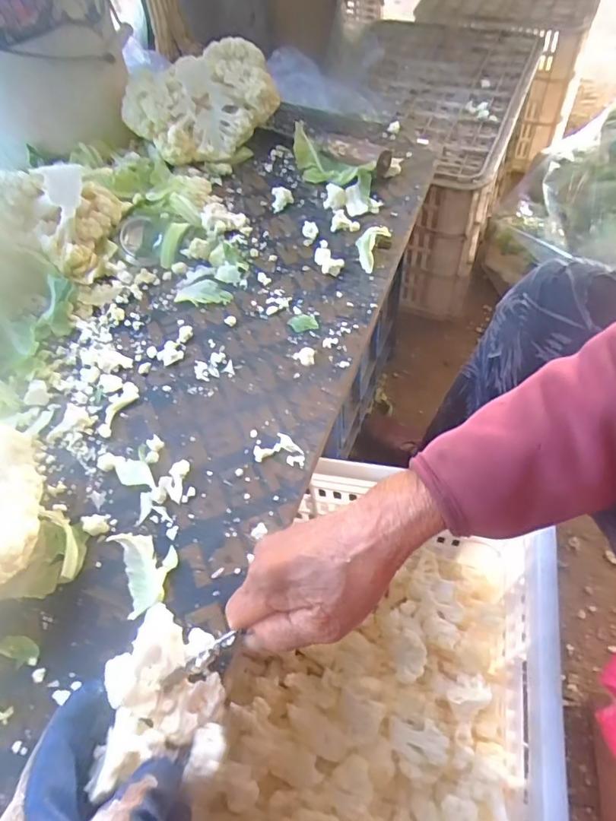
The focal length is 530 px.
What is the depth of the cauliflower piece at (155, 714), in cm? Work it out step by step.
Opposite edges: (151, 607), (123, 782)
True size ≈ 10.1 cm
Size in the image = √((151 − 123)² + (782 − 607)²) = 177 px
Distance from the camera = focal length × true size / size in the image = 530 × 10.1 / 177 = 30.2 cm
